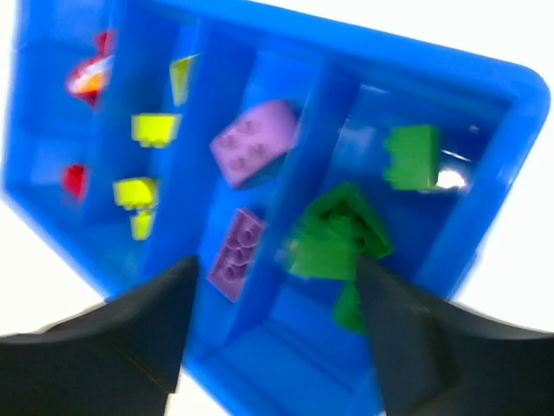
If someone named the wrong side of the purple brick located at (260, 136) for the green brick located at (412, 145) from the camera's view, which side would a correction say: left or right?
right
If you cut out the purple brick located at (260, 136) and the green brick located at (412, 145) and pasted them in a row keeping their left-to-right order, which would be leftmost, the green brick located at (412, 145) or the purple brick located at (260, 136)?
the purple brick
